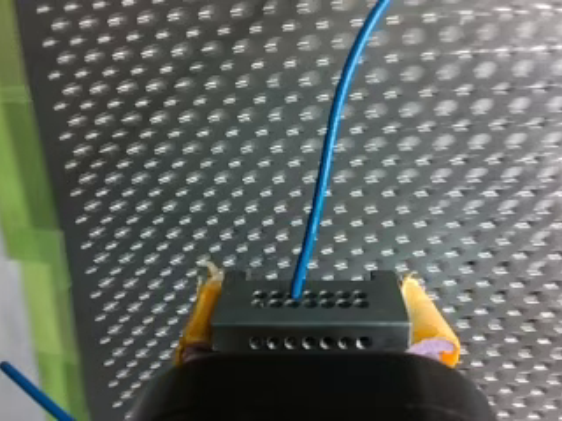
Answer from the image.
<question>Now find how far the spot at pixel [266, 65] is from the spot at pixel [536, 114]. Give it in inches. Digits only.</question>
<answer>6.3</answer>
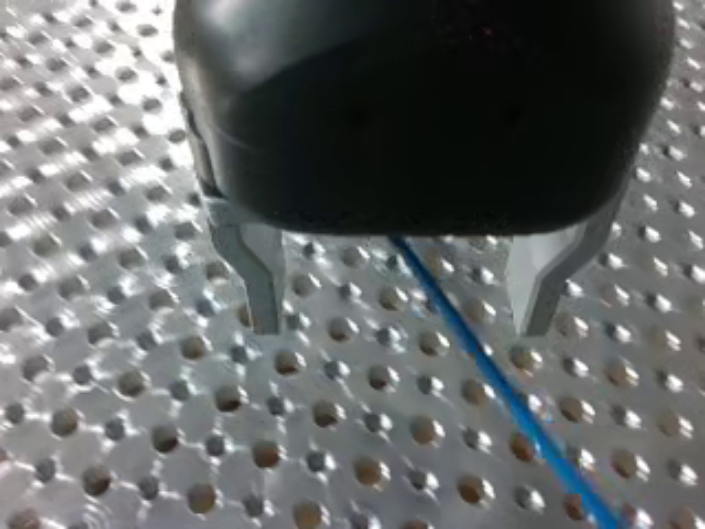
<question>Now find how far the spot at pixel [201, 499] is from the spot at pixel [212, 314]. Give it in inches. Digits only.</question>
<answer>2.2</answer>
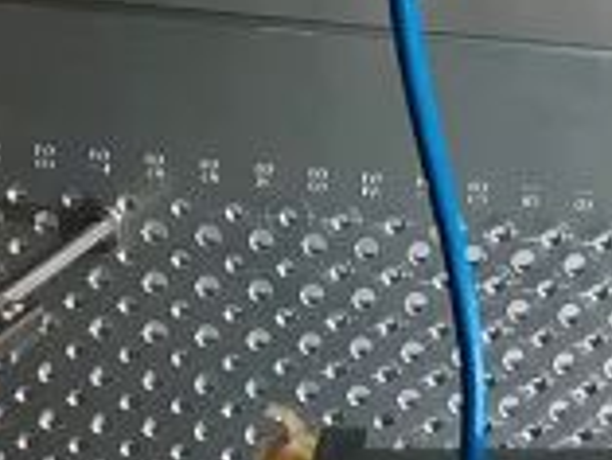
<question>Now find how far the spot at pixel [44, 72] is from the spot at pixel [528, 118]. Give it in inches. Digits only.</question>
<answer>6.9</answer>
